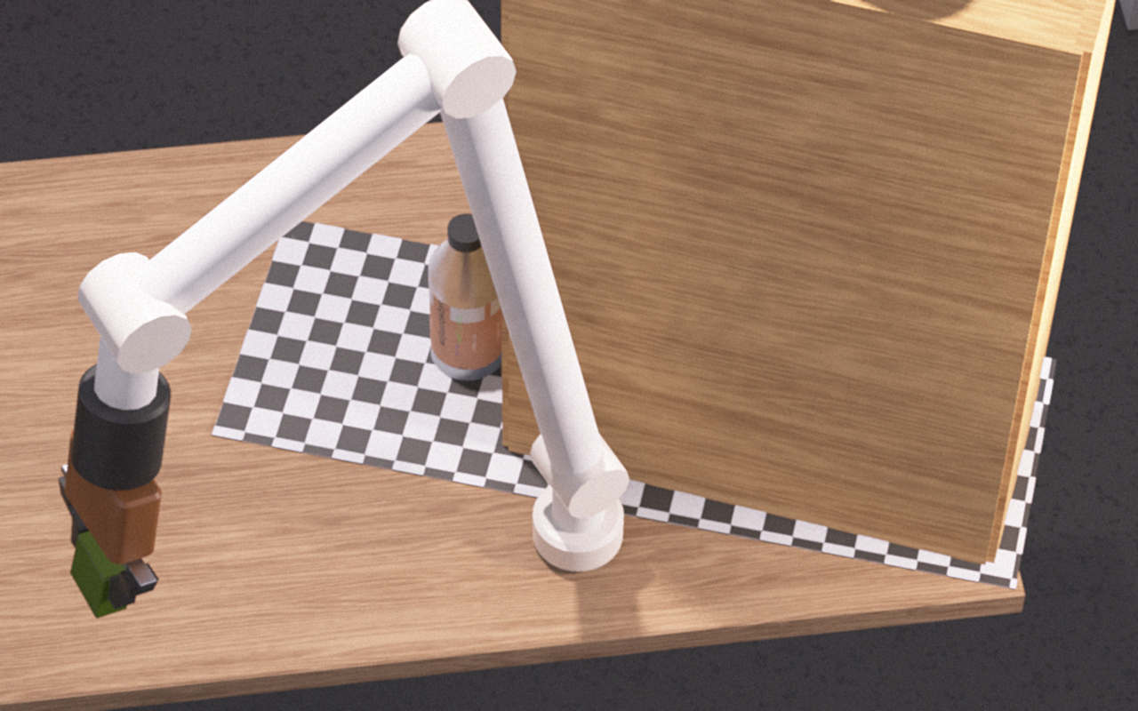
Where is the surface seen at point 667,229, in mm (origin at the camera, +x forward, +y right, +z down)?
(2711, 72, -93)

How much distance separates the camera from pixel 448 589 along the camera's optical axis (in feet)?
9.572

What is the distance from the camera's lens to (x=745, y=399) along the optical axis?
2850 millimetres

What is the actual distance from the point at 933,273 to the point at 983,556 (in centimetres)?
34.8

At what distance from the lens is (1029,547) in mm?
3999

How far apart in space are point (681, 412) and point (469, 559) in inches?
8.26

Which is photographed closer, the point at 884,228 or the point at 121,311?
the point at 121,311

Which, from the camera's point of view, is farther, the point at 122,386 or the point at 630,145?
the point at 630,145

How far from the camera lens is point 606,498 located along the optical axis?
2.865 meters

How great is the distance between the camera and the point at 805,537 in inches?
116.12

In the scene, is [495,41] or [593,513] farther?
[593,513]

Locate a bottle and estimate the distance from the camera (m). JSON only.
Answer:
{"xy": [463, 306], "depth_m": 2.957}

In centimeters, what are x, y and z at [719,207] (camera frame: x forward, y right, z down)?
(267.4, 10.9, -10.8)

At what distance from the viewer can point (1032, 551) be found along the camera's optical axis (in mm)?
3997

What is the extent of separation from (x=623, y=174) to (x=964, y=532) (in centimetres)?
45.0

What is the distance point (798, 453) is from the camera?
2887 millimetres

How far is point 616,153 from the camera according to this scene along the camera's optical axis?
265.8 cm

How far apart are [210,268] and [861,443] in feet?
2.122
